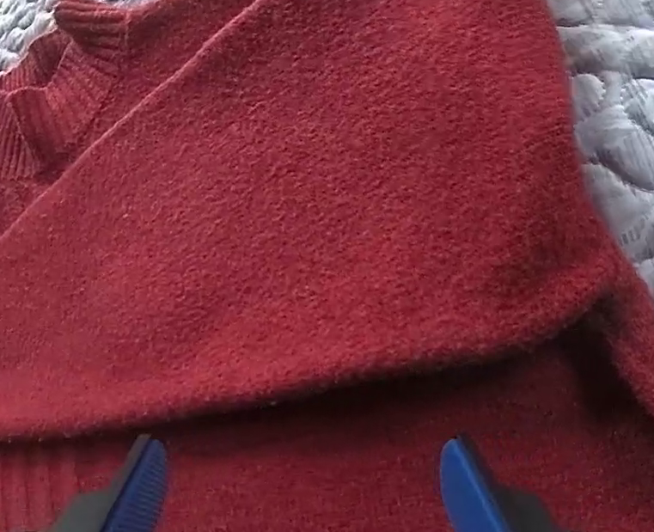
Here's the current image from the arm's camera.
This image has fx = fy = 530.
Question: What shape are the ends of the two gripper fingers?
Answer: Narrow with rounded tips

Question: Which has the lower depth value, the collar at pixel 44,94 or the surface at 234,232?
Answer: The surface at 234,232 is closest.

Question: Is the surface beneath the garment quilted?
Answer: Yes, the surface beneath the garment is quilted.

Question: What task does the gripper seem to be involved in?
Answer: It seems to be folding a piece of clothing.

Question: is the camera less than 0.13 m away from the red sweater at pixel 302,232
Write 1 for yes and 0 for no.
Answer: 0

